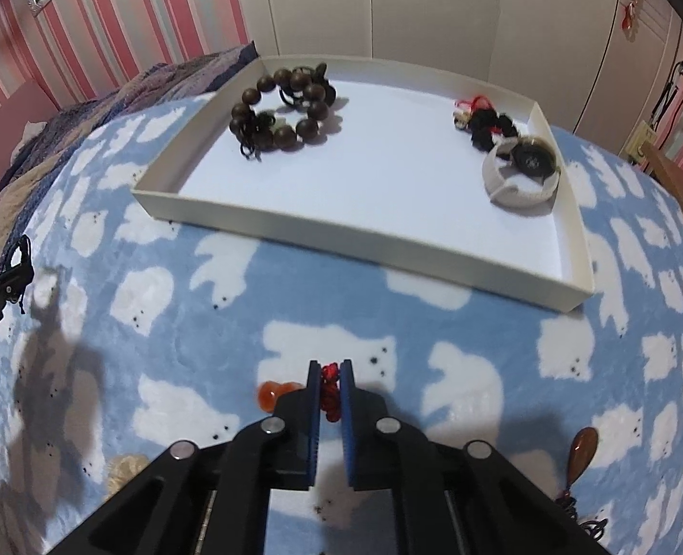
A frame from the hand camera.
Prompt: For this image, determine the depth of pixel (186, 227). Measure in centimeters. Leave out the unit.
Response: 20.6

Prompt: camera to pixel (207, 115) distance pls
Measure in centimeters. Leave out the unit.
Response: 23.9

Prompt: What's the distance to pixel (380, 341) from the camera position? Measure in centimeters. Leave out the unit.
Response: 16.3

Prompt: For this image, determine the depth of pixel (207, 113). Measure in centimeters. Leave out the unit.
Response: 23.9

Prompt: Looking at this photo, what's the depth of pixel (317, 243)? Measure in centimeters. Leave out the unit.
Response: 18.2

